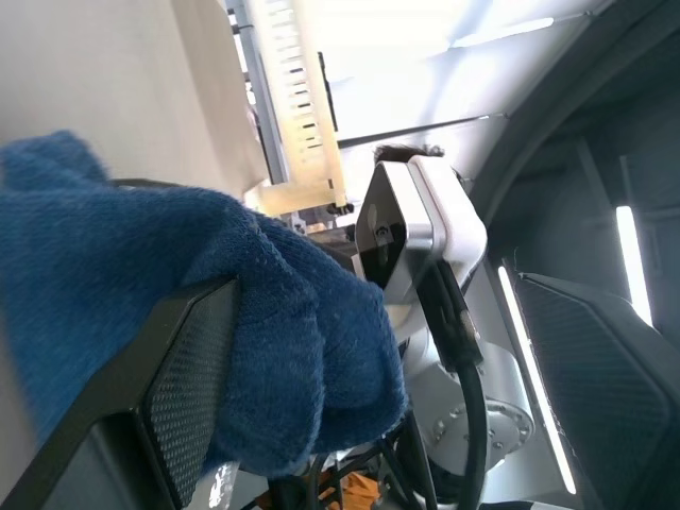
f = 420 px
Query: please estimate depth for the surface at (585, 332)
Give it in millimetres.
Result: About 72 millimetres.
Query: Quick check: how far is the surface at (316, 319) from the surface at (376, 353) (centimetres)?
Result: Roughly 1.9 centimetres in a straight line.
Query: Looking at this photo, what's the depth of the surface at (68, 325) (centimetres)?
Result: Maybe 9.3 centimetres.
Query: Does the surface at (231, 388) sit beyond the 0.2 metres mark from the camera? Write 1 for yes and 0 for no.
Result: 0
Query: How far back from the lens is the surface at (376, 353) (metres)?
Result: The depth is 0.107 metres.
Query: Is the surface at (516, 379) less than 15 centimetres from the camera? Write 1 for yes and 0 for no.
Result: 0
